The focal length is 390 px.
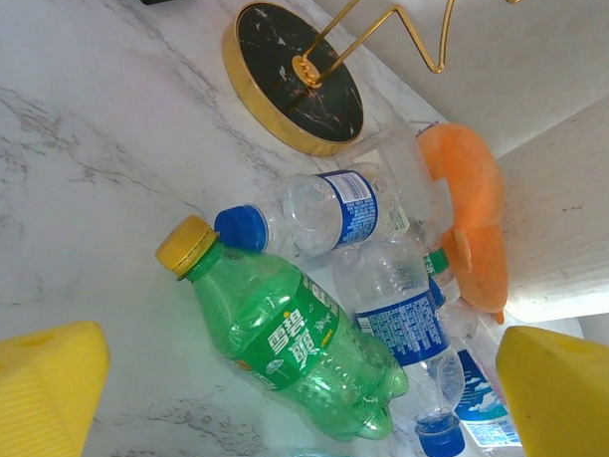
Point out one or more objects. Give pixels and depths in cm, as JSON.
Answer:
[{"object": "green bottle", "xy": [291, 335], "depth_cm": 19.1}]

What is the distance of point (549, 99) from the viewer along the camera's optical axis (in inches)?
23.12

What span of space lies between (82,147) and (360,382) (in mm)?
200

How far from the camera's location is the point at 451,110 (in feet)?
2.02

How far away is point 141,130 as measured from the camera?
242 mm

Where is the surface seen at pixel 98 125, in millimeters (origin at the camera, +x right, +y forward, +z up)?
(-121, 223, 60)

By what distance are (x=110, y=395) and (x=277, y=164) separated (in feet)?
0.65

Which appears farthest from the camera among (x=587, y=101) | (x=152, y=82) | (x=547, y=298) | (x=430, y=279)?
(x=587, y=101)

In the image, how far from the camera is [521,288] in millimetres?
455

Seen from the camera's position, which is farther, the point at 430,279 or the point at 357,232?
the point at 430,279

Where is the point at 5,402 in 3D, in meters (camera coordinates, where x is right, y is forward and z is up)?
(-0.049, 0.063, -0.029)

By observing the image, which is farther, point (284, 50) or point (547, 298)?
point (547, 298)

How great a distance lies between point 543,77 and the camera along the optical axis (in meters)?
0.56

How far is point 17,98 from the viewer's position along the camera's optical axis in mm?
199

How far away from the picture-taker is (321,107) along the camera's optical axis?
350 mm

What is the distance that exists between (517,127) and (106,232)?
651mm

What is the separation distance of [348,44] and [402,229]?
0.29 metres

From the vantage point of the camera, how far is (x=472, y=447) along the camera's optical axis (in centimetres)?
34.0
